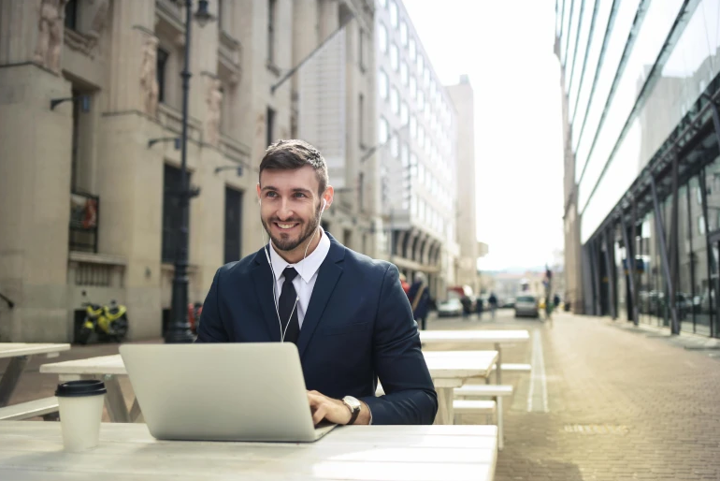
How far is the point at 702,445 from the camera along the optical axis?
4.88 m

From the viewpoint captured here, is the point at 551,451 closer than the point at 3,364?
Yes

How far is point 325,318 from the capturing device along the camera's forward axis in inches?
89.9

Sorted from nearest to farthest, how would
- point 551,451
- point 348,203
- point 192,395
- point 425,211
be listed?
point 192,395, point 551,451, point 348,203, point 425,211

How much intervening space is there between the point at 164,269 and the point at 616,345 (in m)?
13.1

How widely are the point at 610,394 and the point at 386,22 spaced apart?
145 feet

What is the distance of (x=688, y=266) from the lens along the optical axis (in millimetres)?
15995

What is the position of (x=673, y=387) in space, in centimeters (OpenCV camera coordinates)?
(335, 157, 697)

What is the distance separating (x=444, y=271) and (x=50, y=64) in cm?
6667

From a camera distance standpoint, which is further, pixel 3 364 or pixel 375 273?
pixel 3 364

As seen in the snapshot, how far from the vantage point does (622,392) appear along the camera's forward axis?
787 cm

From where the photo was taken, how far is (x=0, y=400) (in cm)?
489

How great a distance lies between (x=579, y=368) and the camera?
441 inches

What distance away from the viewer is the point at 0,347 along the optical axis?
14.5 ft

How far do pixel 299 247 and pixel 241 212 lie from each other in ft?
79.2

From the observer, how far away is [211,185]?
74.8 ft

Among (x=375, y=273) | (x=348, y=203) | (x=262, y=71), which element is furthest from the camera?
(x=348, y=203)

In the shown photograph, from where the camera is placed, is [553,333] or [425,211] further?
[425,211]

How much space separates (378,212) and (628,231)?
21.7 metres

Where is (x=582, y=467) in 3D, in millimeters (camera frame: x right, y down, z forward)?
(1568, 1602, 4608)

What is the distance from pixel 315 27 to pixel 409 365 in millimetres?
35464

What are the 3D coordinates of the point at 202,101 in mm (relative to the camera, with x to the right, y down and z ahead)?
(-5438, -4791, 22519)

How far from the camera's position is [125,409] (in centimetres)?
433
